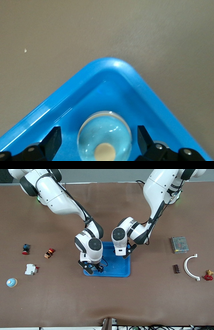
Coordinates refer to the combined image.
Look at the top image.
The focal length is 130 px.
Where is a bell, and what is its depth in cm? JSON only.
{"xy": [104, 137], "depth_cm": 12.6}
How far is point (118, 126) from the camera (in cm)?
13.5
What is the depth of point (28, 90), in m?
0.17
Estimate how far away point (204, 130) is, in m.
0.17
